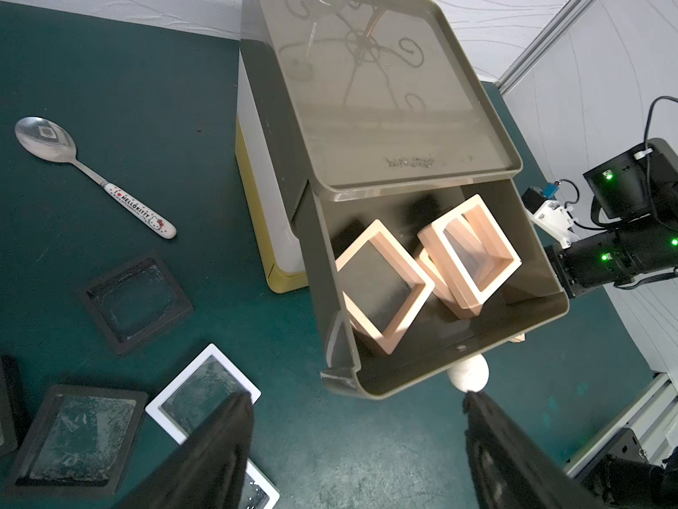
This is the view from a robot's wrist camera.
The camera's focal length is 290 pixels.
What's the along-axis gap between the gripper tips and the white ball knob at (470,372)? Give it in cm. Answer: Estimated 7.7 cm.
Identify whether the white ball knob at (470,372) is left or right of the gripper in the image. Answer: Should be right.
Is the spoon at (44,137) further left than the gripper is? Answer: Yes
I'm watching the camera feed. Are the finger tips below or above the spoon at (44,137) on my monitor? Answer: In the photo, the finger tips are below the spoon at (44,137).
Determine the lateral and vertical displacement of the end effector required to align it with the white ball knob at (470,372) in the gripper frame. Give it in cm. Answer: It's 7.5 cm right and 7.1 cm down.
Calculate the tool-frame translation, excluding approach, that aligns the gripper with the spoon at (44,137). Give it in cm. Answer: It's 31.6 cm left and 5.2 cm up.
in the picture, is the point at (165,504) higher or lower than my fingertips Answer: The point at (165,504) is lower in the picture.
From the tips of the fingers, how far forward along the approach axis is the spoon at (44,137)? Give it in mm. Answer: 240 mm forward.
